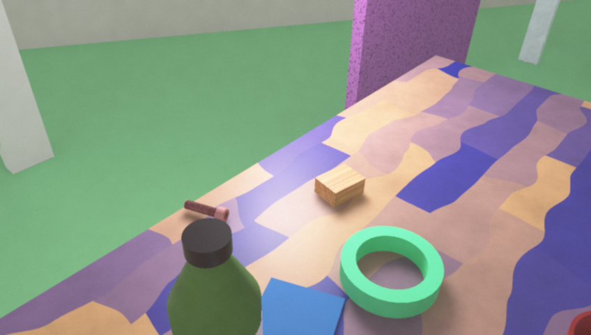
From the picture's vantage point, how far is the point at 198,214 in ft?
1.929

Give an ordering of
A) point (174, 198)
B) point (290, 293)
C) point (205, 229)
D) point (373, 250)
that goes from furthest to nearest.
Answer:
point (174, 198) → point (373, 250) → point (290, 293) → point (205, 229)

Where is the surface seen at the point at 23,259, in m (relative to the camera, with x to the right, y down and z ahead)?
(-0.831, 0.280, 1.450)

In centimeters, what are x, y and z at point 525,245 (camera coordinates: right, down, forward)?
(26.9, 9.1, 55.7)

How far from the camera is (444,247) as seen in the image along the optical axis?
0.551 metres

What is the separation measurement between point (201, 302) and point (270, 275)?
226mm

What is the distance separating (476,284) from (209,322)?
329mm

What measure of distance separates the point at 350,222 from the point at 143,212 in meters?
1.208

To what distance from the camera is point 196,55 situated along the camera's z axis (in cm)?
272.3

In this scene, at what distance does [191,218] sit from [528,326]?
386 mm

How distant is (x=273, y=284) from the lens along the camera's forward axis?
49.6cm

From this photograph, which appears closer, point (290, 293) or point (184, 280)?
point (184, 280)

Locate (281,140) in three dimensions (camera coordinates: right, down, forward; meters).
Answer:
(-0.058, -0.114, 2.017)

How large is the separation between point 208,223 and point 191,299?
4.7 cm

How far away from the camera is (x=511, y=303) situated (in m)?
0.488

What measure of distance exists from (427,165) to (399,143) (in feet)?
0.213

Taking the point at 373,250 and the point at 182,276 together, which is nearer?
the point at 182,276

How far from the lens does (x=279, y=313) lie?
467 mm

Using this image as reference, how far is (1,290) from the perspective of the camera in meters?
1.352

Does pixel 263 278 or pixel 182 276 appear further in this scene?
pixel 263 278

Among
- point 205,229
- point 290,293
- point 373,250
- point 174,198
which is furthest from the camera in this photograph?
point 174,198

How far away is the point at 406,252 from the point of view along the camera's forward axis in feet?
1.751

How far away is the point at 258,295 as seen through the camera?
1.041 feet
